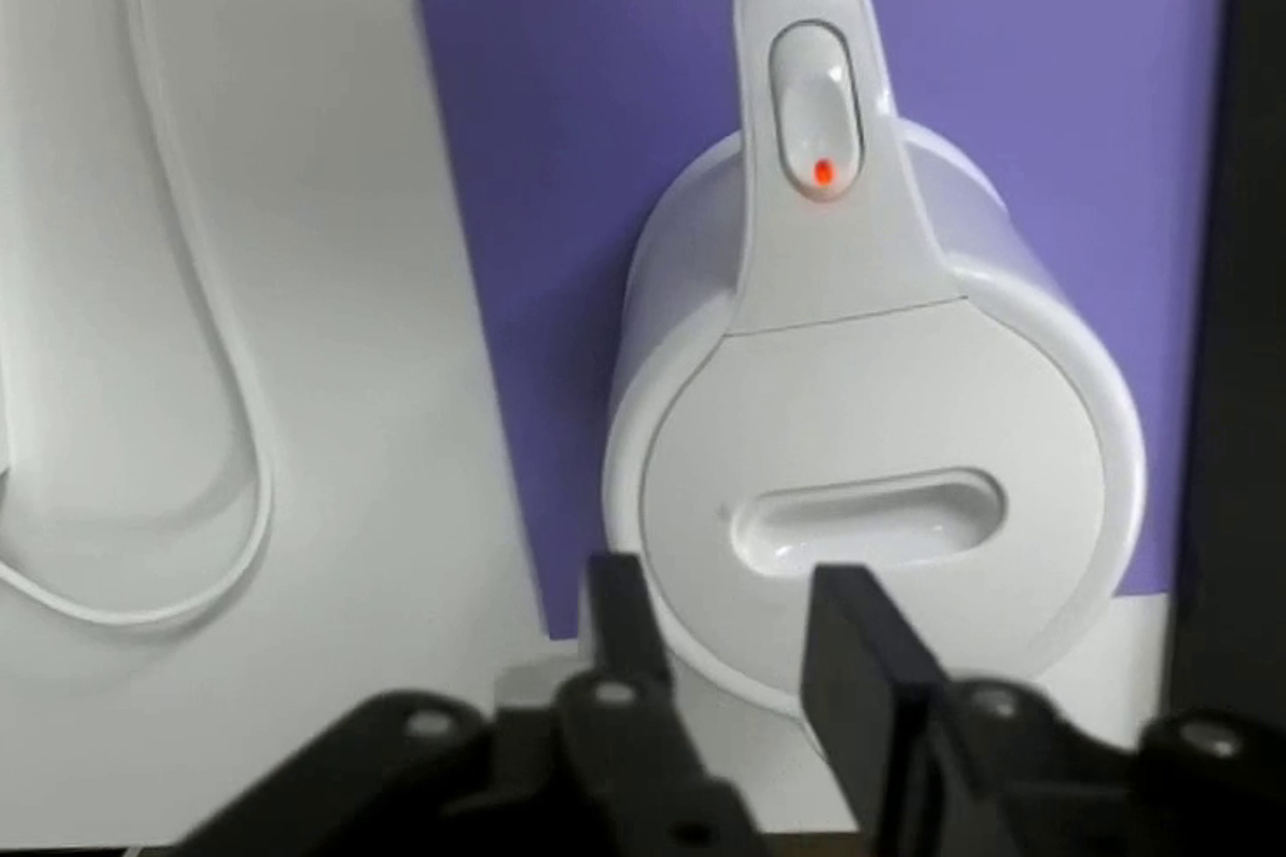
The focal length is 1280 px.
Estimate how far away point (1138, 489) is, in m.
0.28
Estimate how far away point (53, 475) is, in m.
0.54
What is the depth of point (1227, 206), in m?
0.42
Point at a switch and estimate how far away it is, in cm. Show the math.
Pixel: (815, 91)
Opposite edges: (804, 22), (827, 199)
Size in pixels = √((827 − 804)² + (199 − 22)²) = 178 px
Actual size ≈ 3.9 cm
Distance from the camera = focal length × actual size ÷ size in pixels = 1280 × 3.9 ÷ 178 = 28.0 cm
